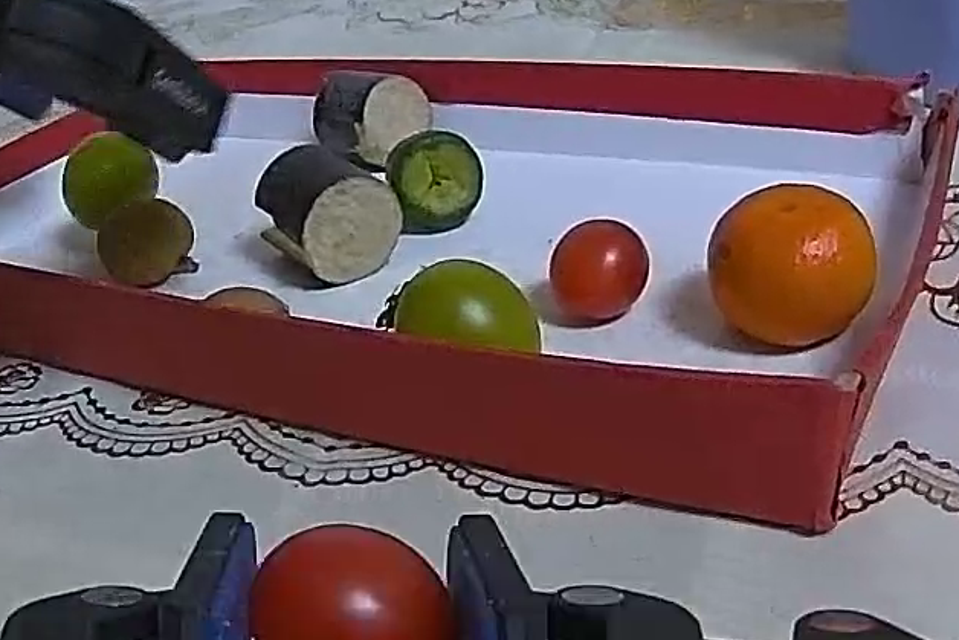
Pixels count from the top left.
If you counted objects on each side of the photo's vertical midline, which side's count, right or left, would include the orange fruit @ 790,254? right
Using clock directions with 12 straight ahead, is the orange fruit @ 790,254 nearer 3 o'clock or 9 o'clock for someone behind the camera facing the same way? 3 o'clock
